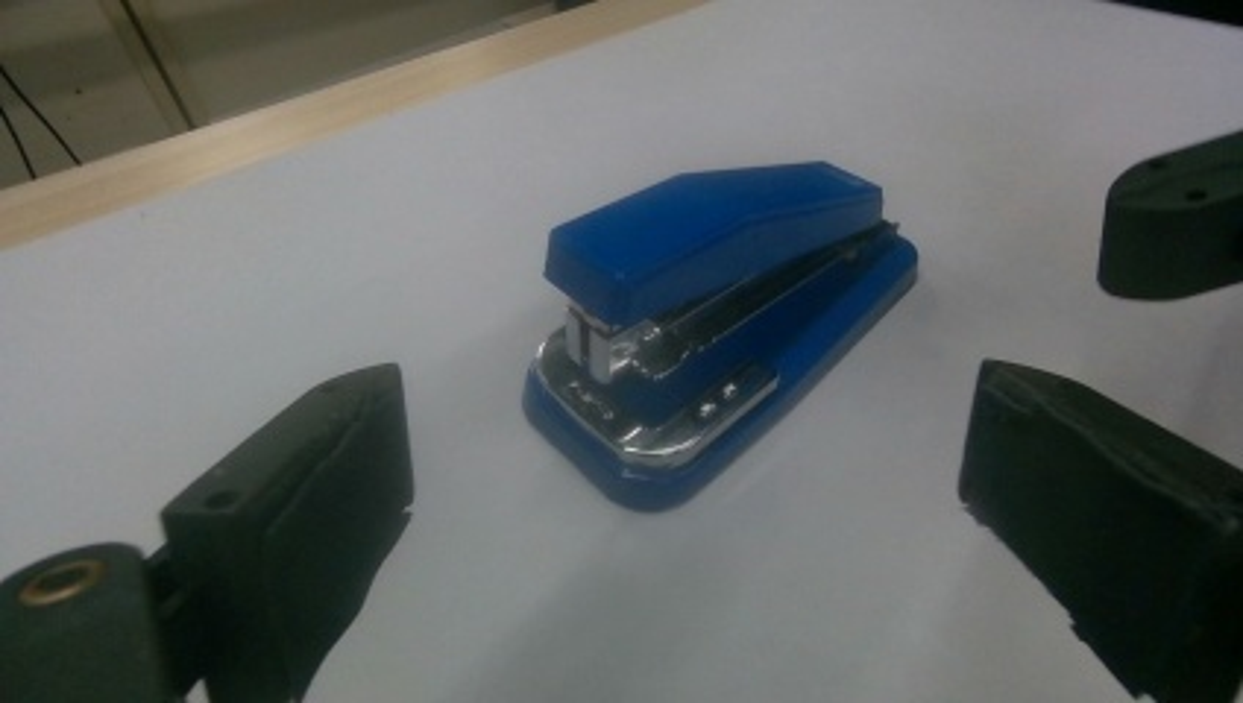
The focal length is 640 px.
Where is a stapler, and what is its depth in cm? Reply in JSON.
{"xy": [731, 273], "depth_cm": 14.9}
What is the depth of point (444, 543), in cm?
14.9
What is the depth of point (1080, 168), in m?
0.261
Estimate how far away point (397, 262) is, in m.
0.222
